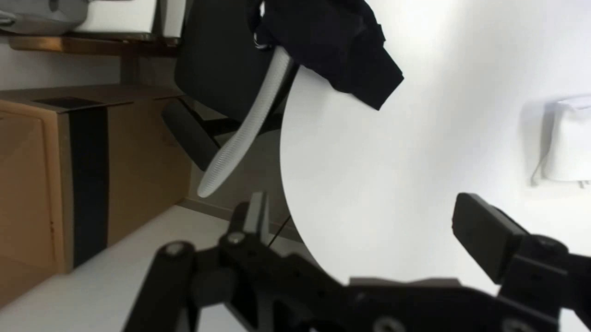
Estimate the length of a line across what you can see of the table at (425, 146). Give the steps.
Actual size: about 54.7 cm
Opposite edges: (280, 146), (537, 146)
Size in the image = 537 - 280 = 257 px
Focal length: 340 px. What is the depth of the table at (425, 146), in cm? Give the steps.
Depth = focal length * actual size / size in the image = 340 * 54.7 / 257 = 72.4 cm
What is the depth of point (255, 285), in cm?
9.9
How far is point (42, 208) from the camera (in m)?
1.001
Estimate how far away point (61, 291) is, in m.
1.097
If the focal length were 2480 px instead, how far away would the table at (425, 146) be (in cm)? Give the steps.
Depth = focal length * actual size / size in the image = 2480 * 54.7 / 257 = 527.8 cm
